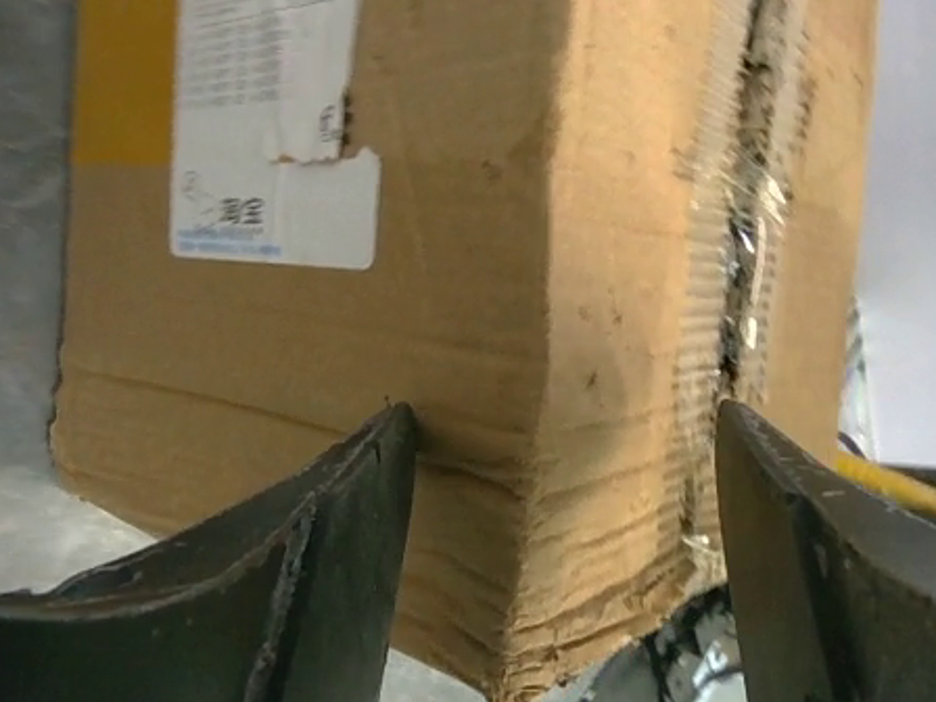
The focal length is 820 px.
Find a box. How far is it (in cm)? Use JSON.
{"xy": [485, 141], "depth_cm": 14.5}
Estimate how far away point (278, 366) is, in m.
0.175
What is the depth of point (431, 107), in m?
0.153
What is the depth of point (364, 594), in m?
0.113
